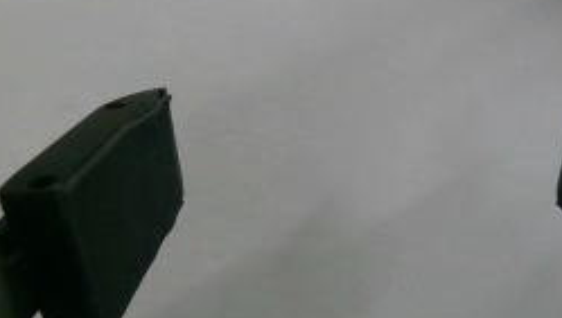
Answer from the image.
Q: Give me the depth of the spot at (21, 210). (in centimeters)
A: about 7.0 cm
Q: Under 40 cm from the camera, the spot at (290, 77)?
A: yes
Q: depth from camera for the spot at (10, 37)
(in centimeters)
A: about 18.2 cm
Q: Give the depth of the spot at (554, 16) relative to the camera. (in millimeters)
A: about 171 mm
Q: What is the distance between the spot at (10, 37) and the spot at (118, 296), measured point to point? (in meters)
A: about 0.137 m
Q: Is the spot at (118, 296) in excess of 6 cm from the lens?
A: yes
